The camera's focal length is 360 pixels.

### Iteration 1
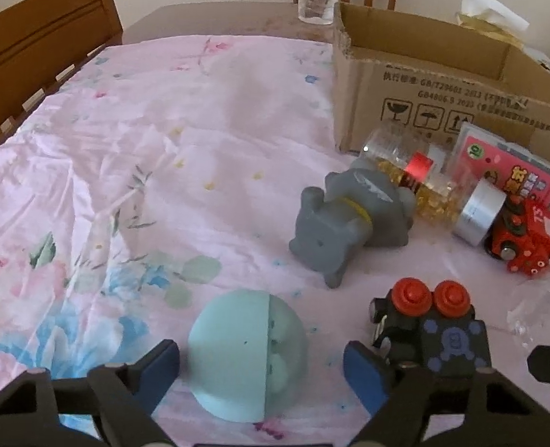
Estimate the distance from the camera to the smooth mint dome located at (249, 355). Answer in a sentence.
Along the camera's viewing axis, the smooth mint dome located at (249, 355) is 0.133 metres out.

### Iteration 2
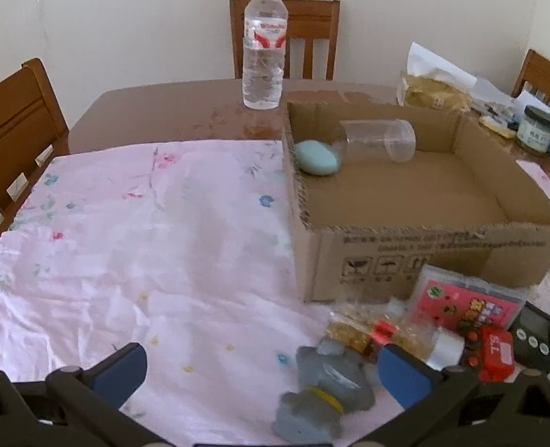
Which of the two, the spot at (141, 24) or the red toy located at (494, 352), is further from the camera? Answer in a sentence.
Looking at the spot at (141, 24) and the red toy located at (494, 352), the one further back is the spot at (141, 24).
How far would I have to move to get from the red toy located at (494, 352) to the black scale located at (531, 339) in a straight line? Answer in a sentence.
In the real scene, the red toy located at (494, 352) and the black scale located at (531, 339) are separated by 0.066 metres, point to point.
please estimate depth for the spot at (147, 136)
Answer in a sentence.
Relative to the camera, the spot at (147, 136) sits at a depth of 0.492 metres.

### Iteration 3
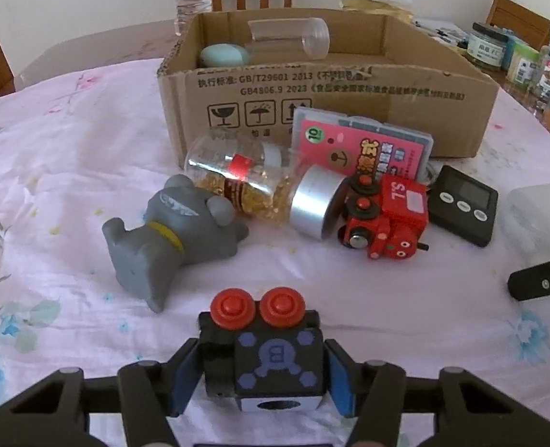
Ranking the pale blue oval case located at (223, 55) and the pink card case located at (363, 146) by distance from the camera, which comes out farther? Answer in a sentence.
Between the pale blue oval case located at (223, 55) and the pink card case located at (363, 146), the more distant from the lens is the pale blue oval case.
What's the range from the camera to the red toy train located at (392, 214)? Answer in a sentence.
Measured from the camera, the red toy train located at (392, 214) is 0.193 metres away.
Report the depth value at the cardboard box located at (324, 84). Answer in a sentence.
From where the picture was taken, the cardboard box located at (324, 84) is about 0.220 metres away.
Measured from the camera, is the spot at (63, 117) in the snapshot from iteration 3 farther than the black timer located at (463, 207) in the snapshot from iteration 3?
yes
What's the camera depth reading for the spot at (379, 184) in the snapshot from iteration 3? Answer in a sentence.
Looking through the camera, the spot at (379, 184) in the snapshot from iteration 3 is about 0.212 metres away.

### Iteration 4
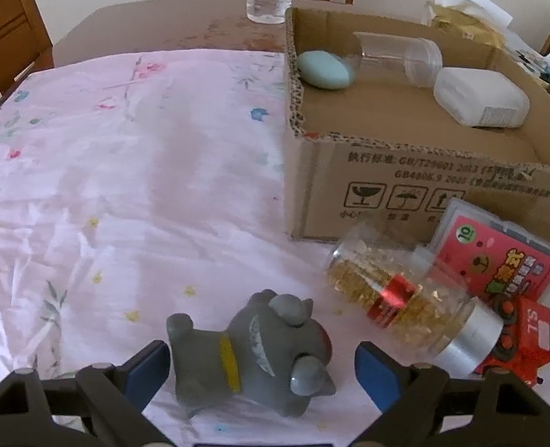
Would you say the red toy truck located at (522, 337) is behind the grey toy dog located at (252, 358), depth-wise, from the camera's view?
yes

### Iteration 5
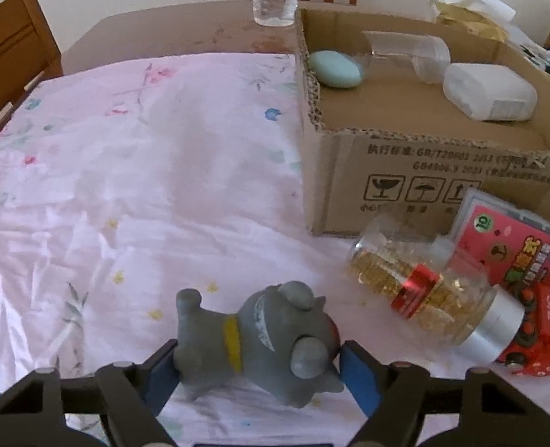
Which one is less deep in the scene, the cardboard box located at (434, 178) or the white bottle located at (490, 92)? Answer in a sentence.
In the depth comparison of the cardboard box located at (434, 178) and the white bottle located at (490, 92), the closer one is the cardboard box.
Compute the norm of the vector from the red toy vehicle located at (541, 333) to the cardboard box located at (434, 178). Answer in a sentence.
As the crow flies, the red toy vehicle located at (541, 333) to the cardboard box located at (434, 178) is 0.103 metres.
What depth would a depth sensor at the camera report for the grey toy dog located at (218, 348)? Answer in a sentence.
In camera coordinates, the grey toy dog located at (218, 348) has a depth of 0.129 metres.
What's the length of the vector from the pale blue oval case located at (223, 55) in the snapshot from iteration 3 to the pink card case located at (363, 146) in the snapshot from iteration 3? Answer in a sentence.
The real-world distance between the pale blue oval case located at (223, 55) in the snapshot from iteration 3 and the pink card case located at (363, 146) in the snapshot from iteration 3 is approximately 0.216 metres.
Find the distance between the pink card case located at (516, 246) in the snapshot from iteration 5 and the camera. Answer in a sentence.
Seen from the camera, the pink card case located at (516, 246) in the snapshot from iteration 5 lies at a depth of 0.173 metres.
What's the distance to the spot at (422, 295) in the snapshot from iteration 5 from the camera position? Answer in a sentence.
The camera's distance to the spot at (422, 295) in the snapshot from iteration 5 comes out to 0.152 metres.
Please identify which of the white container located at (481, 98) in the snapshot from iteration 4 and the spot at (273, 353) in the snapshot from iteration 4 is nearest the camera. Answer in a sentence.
Between the white container located at (481, 98) in the snapshot from iteration 4 and the spot at (273, 353) in the snapshot from iteration 4, the lens is nearest to the spot at (273, 353) in the snapshot from iteration 4.
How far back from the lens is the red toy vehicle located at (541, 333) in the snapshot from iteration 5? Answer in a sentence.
The range from the camera to the red toy vehicle located at (541, 333) in the snapshot from iteration 5 is 0.145 metres.
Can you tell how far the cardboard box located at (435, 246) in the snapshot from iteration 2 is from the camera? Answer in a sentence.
From the look of it, the cardboard box located at (435, 246) in the snapshot from iteration 2 is 0.238 metres from the camera.
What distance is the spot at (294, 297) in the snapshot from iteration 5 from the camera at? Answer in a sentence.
The camera's distance to the spot at (294, 297) in the snapshot from iteration 5 comes out to 0.138 metres.
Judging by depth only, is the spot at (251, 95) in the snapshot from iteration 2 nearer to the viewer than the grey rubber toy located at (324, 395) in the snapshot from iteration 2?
no
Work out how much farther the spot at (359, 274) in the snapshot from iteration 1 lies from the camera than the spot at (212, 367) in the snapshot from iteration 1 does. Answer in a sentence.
With the spot at (212, 367) in the snapshot from iteration 1 set to zero depth, the spot at (359, 274) in the snapshot from iteration 1 sits at 0.057 metres.
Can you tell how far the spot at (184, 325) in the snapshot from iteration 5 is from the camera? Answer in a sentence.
The camera is separated from the spot at (184, 325) in the snapshot from iteration 5 by 0.132 metres.
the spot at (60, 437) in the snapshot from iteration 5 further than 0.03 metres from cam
yes
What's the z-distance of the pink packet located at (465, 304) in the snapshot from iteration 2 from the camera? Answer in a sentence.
The pink packet located at (465, 304) in the snapshot from iteration 2 lies at roughly 0.230 metres from the camera.
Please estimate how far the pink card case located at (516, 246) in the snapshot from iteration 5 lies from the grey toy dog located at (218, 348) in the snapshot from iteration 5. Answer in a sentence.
From the pink card case located at (516, 246) in the snapshot from iteration 5 to the grey toy dog located at (218, 348) in the snapshot from iteration 5 it is 0.171 metres.
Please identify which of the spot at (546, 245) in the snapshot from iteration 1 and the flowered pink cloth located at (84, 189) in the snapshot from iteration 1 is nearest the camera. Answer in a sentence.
Of the spot at (546, 245) in the snapshot from iteration 1 and the flowered pink cloth located at (84, 189) in the snapshot from iteration 1, the lower depth value goes to the spot at (546, 245) in the snapshot from iteration 1.
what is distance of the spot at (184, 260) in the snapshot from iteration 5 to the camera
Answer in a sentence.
In camera coordinates, the spot at (184, 260) in the snapshot from iteration 5 has a depth of 0.198 metres.
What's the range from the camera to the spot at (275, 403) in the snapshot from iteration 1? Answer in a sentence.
The spot at (275, 403) in the snapshot from iteration 1 lies at roughly 0.129 metres from the camera.
